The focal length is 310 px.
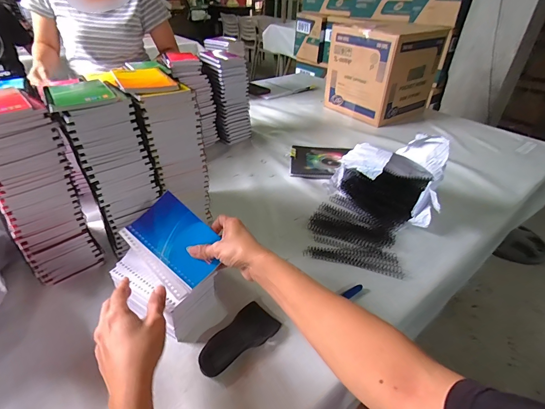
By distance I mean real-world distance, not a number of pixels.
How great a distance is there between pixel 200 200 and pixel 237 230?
0.213m

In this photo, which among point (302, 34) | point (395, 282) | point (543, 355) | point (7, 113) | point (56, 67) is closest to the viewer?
point (7, 113)

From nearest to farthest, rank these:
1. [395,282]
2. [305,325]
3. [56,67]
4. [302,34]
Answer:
[305,325] → [395,282] → [56,67] → [302,34]

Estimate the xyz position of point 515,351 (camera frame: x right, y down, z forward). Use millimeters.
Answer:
(949, 573, 1202)

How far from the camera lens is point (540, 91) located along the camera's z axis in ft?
5.134

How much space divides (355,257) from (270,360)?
0.239 meters

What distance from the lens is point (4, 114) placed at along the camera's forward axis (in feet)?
1.237

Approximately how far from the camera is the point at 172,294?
406mm

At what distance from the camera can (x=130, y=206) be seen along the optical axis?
508mm

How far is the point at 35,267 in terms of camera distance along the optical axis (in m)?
0.470

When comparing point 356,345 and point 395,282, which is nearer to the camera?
point 356,345

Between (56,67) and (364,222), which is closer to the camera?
(364,222)

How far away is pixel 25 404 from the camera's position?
357mm

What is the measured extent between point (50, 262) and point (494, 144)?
3.720 feet

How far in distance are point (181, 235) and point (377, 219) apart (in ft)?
1.288

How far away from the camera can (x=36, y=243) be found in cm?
46.4

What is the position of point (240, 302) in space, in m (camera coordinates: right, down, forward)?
(-0.049, 0.149, 0.470)

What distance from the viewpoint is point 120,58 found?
1.080m

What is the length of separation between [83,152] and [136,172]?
7.8 cm

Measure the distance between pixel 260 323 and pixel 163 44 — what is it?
3.718 ft

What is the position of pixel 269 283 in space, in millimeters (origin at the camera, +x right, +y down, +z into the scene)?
(-3, 94, 368)

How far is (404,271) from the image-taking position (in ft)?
1.720

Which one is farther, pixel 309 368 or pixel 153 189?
pixel 153 189
